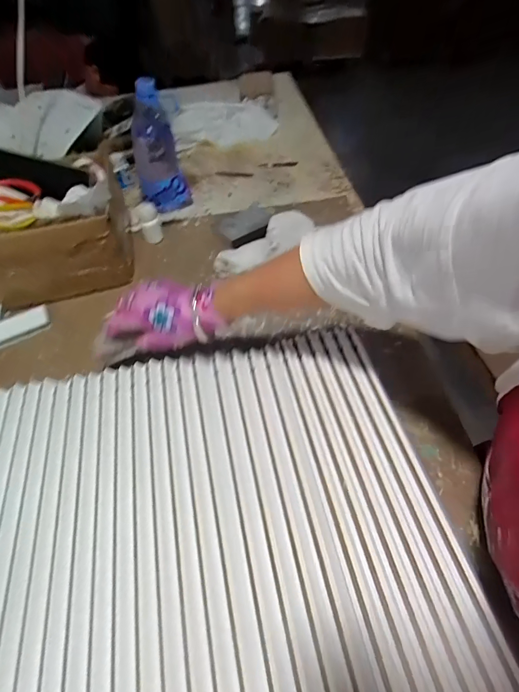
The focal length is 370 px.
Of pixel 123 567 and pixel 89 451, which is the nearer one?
pixel 123 567

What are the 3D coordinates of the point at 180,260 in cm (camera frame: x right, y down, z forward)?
(-15.4, -16.6, 71.4)

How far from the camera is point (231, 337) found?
1.739ft

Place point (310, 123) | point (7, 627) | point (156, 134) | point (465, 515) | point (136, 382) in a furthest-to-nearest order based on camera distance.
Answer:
1. point (310, 123)
2. point (156, 134)
3. point (136, 382)
4. point (465, 515)
5. point (7, 627)

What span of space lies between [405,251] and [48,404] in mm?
425

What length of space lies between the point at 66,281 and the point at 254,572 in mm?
505

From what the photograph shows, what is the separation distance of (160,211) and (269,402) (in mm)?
575

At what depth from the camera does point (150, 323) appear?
43.2 centimetres

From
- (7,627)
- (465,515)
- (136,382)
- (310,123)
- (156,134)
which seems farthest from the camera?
(310,123)

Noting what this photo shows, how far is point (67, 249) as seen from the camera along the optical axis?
21.58 inches

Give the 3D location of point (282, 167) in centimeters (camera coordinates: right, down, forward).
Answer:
(5.5, -41.5, 85.0)

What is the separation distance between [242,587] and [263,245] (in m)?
0.480

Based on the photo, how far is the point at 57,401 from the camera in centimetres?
44.3

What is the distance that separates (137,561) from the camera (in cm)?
33.3

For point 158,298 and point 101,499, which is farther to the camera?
point 158,298

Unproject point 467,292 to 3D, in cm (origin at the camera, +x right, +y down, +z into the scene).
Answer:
(14.8, -3.8, 25.9)

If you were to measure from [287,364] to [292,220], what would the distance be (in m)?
0.297

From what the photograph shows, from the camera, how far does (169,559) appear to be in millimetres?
332

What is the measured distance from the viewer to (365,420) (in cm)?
40.7

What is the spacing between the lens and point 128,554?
336 millimetres

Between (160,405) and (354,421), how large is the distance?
0.740ft

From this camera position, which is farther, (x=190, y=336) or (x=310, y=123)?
(x=310, y=123)

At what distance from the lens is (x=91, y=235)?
0.542 metres
